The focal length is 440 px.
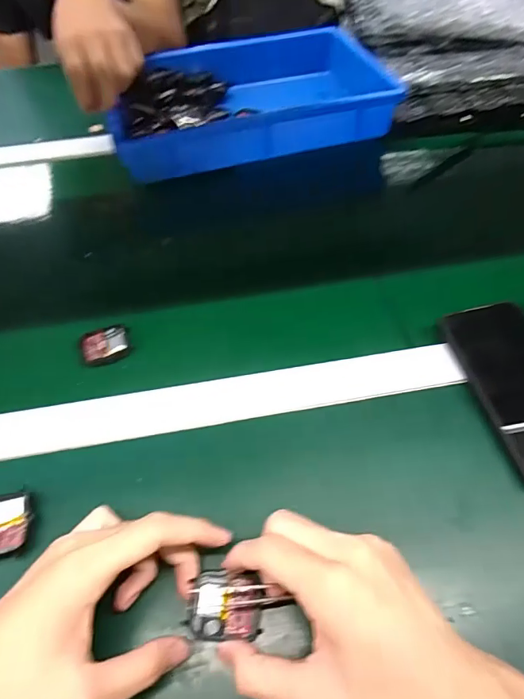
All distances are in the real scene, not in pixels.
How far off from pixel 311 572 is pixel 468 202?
28.64 inches

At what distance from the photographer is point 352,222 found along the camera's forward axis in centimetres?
66.2

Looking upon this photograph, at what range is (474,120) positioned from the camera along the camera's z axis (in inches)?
24.13

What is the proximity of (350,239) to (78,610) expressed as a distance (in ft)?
1.887

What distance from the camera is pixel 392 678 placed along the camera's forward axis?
21.7 cm

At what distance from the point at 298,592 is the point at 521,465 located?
0.664 feet

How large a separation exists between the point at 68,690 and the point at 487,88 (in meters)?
0.800

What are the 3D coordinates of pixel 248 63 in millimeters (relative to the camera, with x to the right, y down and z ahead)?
(-22, -444, 692)

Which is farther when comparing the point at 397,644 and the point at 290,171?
the point at 290,171

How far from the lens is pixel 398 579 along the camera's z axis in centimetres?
24.6

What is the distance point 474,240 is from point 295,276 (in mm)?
359

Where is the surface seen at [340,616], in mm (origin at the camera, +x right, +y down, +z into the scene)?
(40, 136, 227)

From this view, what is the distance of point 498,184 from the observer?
0.736m

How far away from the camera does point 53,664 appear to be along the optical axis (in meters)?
0.224

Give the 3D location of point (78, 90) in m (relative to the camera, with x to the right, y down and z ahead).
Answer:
(-0.204, -0.287, 0.493)

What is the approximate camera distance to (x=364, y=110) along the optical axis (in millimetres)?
572

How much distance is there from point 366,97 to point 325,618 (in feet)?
1.894

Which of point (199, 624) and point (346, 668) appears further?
point (199, 624)

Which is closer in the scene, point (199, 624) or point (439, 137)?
point (199, 624)

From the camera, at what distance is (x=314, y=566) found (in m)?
0.237

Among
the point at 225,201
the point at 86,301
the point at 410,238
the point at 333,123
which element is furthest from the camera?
the point at 86,301

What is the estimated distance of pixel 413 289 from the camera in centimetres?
48.6

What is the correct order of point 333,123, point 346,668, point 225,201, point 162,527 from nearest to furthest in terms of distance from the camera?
point 346,668 → point 162,527 → point 333,123 → point 225,201
